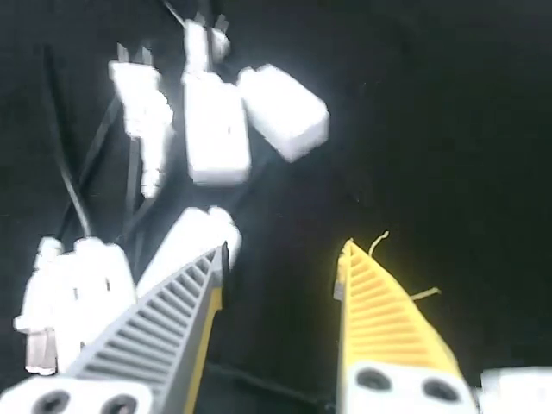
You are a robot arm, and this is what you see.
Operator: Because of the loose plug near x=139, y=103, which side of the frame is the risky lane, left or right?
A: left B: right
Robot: A
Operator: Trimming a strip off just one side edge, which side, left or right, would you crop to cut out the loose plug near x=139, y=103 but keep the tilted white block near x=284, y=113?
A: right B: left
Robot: B
